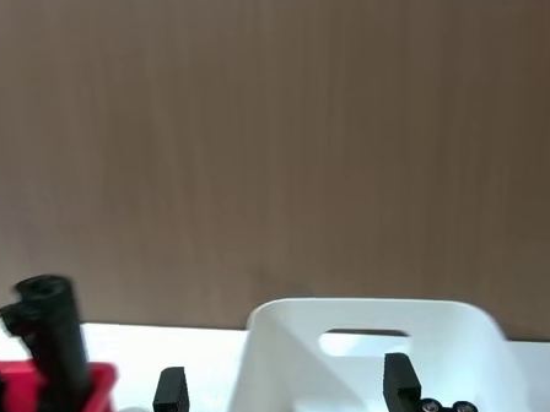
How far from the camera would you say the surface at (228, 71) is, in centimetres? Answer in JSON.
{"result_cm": 46.1}
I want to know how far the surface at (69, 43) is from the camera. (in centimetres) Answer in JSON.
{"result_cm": 47.1}
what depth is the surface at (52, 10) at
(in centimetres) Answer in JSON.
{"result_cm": 46.2}
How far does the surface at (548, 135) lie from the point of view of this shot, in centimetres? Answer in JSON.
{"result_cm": 44.3}
